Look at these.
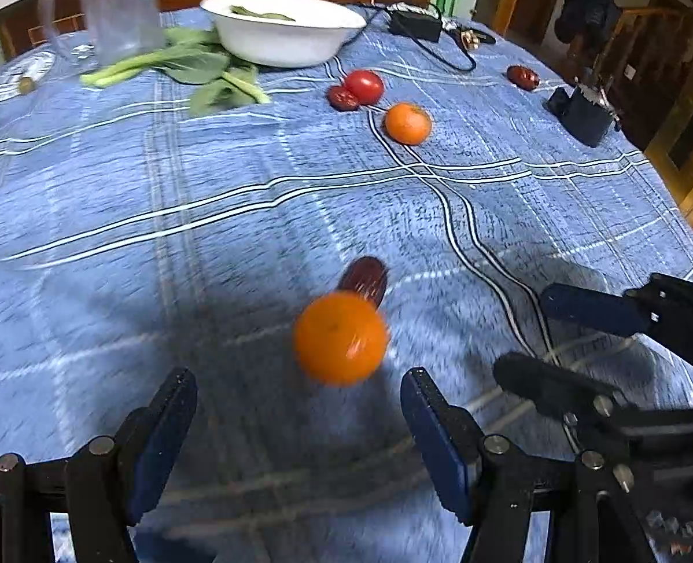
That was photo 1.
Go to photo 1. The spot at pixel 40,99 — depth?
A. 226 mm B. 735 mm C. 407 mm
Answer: A
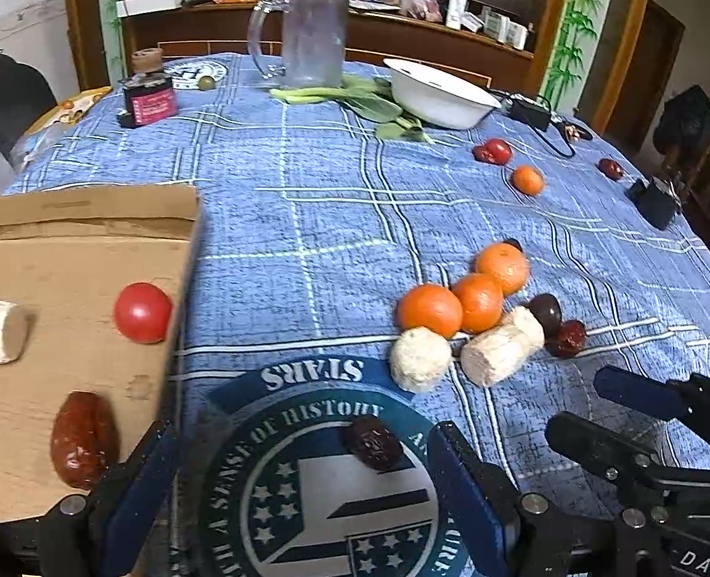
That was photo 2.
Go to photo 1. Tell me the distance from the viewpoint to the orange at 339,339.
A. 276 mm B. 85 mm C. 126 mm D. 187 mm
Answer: C
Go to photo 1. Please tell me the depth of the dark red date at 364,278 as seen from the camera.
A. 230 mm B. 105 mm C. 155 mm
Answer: C
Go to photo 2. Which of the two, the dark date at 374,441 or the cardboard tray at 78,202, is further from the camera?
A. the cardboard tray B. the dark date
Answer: A
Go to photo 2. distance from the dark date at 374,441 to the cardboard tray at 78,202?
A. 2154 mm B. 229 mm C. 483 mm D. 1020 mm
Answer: B
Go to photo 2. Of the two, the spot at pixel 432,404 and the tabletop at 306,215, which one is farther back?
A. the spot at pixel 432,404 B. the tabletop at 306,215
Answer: B
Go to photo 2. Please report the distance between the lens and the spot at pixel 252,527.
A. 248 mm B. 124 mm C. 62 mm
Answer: B
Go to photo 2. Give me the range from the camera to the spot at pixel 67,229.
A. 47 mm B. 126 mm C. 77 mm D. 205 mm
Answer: D
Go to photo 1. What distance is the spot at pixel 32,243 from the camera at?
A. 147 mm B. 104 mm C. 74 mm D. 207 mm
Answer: A
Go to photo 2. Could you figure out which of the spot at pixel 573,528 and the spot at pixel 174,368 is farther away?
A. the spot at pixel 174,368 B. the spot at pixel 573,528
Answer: A
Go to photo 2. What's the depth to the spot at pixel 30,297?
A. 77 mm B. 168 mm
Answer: B
